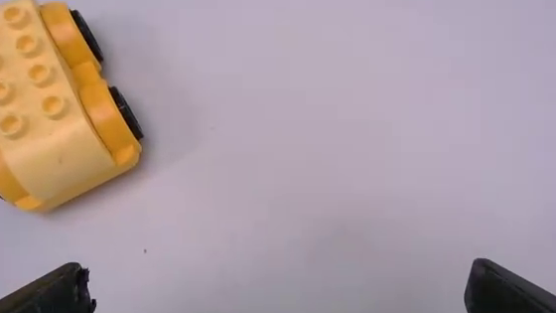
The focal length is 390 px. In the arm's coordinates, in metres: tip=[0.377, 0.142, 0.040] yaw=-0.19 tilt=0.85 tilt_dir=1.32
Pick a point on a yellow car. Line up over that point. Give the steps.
Yellow car: at (41, 101)
Where the gripper would land: (267, 292)
Error right in the picture ≈ -0.086 m
Error up in the picture ≈ 0.066 m
Picture right, in the arm's axes = (cos(yaw), sin(yaw)) = (cos(-0.19), sin(-0.19)) = (0.982, -0.189)
Picture up, in the arm's axes = (-sin(yaw), cos(yaw)) = (0.189, 0.982)
Move = error right × picture right + error up × picture up = -0.086 × (0.982, -0.189) + 0.066 × (0.189, 0.982) = (-0.072, 0.081) m
Target = tip + move = (0.377, 0.142) + (-0.072, 0.081) = (0.305, 0.223) m
Distance to move = √((-0.072)² + 0.081²) = 0.108 m
Lined up before moving (within 0.02 m)? 0.108 ≥ 0.02, so no
